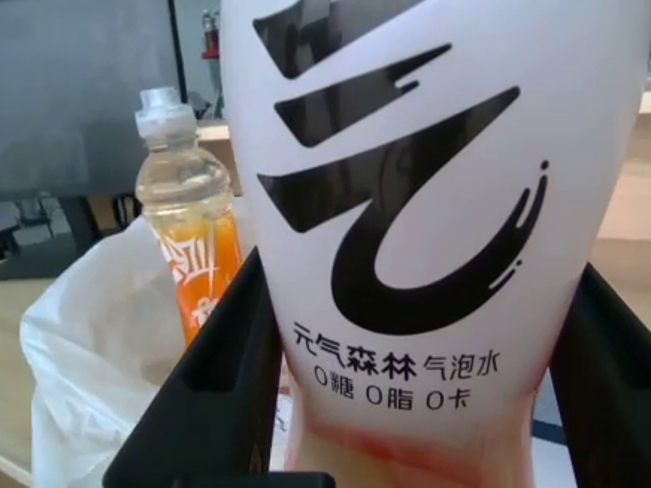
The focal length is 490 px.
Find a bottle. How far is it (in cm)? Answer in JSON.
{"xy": [184, 182], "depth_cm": 33.5}
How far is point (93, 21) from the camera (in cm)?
66.4
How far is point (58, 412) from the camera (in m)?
0.310
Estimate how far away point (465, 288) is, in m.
0.075
